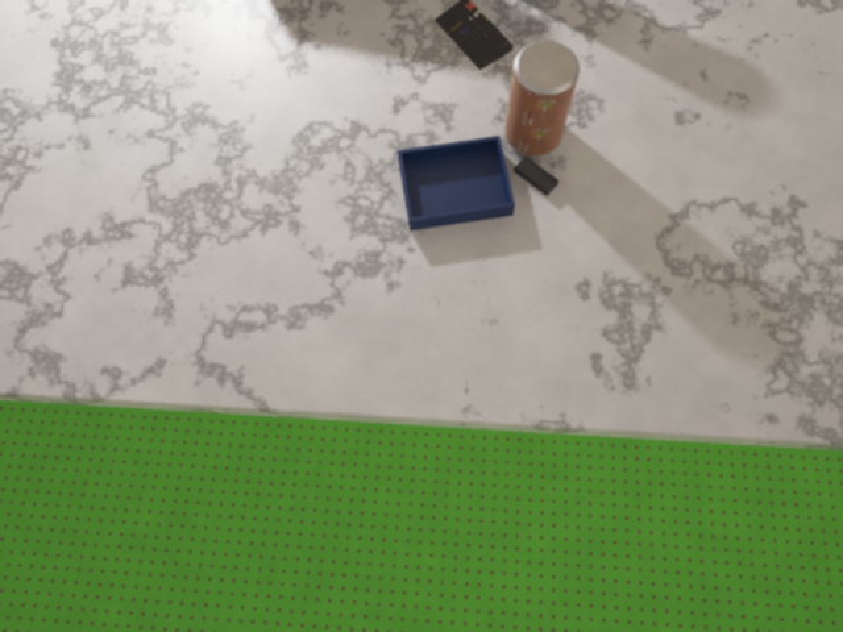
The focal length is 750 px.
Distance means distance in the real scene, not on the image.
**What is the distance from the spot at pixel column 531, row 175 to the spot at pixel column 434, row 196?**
11.1 centimetres

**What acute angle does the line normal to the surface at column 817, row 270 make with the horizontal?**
90 degrees

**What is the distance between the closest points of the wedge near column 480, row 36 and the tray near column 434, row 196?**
10.8 centimetres

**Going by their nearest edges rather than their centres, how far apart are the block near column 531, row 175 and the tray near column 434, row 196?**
1.1 centimetres

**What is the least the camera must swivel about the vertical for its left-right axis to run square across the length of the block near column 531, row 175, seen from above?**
44 degrees

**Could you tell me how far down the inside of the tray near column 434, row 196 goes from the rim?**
2.0 centimetres

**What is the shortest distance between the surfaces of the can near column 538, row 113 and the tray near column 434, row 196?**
1.2 centimetres

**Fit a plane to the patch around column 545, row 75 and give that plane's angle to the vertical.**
90 degrees

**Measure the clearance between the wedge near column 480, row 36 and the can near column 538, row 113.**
7.4 centimetres

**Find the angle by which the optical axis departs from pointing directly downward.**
20 degrees

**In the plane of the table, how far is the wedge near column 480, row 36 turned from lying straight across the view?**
55 degrees

